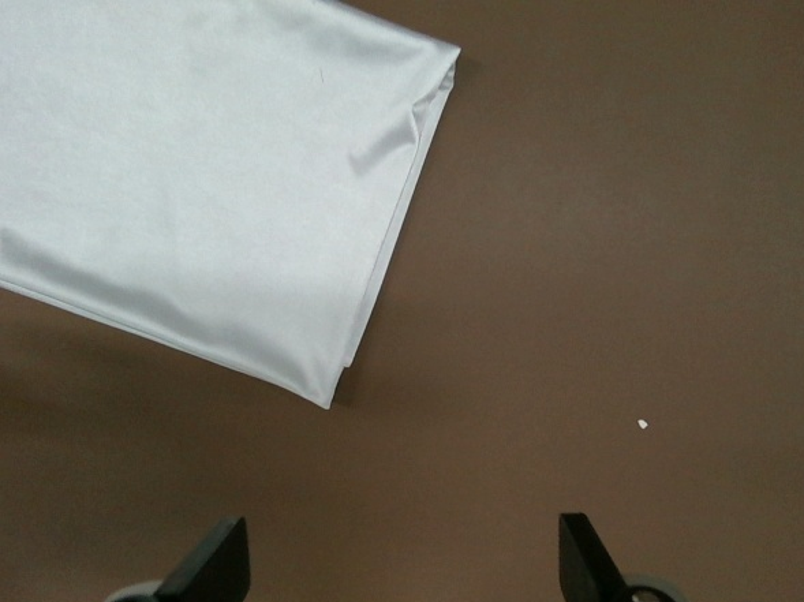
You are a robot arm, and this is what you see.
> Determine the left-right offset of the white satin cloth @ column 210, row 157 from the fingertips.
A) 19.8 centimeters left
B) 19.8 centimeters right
A
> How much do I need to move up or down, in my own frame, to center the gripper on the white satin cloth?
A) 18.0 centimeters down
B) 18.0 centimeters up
B
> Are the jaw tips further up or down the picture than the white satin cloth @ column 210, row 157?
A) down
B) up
A
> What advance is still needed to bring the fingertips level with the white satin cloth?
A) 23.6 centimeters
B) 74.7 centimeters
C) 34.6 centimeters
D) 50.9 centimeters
C
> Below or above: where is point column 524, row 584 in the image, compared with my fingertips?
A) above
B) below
B
